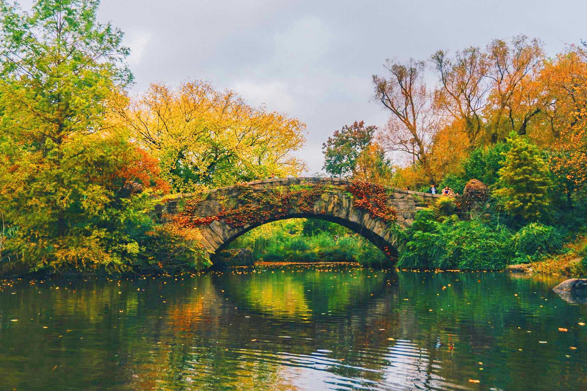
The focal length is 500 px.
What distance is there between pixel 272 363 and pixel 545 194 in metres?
16.7

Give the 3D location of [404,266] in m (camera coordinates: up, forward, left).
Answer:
(-2.72, 18.92, -4.22)

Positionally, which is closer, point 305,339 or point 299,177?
point 305,339

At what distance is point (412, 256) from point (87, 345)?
14.9 meters

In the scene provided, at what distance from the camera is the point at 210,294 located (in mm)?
10289

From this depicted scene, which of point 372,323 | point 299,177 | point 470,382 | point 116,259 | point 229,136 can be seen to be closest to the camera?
point 470,382

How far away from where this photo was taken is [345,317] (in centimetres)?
704

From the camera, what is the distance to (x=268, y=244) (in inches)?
1056

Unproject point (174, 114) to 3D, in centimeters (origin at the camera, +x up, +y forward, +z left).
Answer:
(396, 2441, 582)

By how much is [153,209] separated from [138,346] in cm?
1265

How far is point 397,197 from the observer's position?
19.6 metres

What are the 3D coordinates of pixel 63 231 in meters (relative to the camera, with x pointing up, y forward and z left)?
(-1.14, 15.62, 7.22)

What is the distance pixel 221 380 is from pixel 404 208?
16409 mm

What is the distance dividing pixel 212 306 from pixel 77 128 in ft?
33.9

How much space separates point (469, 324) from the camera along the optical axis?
20.7 feet

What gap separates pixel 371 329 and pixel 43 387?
366 cm

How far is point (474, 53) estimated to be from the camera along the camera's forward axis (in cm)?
3022

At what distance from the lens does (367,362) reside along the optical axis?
4.41 m

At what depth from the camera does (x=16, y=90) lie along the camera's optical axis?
15.6m

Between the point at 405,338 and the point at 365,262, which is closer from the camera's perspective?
the point at 405,338

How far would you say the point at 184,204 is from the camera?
1836cm

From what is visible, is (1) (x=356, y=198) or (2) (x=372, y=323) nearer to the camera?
(2) (x=372, y=323)

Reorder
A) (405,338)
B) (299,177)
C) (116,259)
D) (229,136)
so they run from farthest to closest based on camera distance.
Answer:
(229,136) → (299,177) → (116,259) → (405,338)
